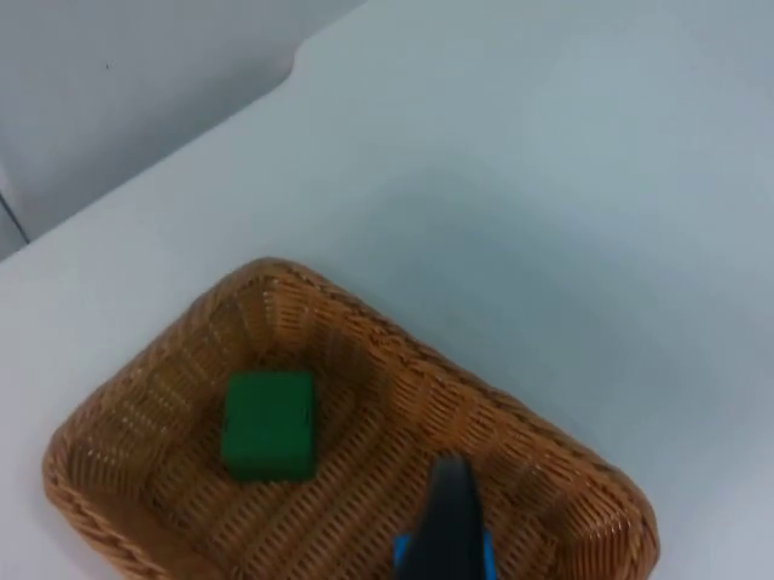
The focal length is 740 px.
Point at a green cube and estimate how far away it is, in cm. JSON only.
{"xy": [267, 441], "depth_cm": 40.6}
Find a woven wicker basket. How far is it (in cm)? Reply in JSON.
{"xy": [136, 476], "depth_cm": 43.9}
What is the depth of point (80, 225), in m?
0.561
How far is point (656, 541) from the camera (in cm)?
38.0
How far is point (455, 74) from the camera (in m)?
0.673
